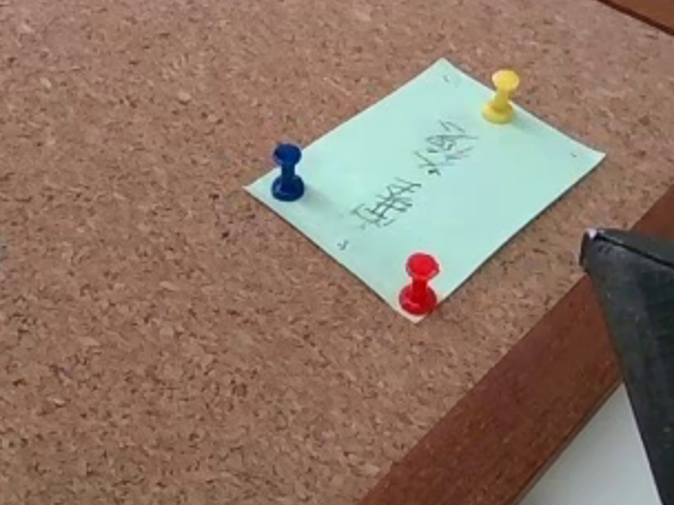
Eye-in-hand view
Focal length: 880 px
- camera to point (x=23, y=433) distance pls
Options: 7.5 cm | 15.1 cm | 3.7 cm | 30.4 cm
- 15.1 cm
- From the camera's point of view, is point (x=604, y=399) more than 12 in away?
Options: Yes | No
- No
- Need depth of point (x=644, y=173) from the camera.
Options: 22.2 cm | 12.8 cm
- 22.2 cm
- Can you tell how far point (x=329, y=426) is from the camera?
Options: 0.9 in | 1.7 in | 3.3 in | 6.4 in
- 6.4 in
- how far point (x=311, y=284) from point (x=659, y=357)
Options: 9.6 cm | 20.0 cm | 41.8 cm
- 9.6 cm
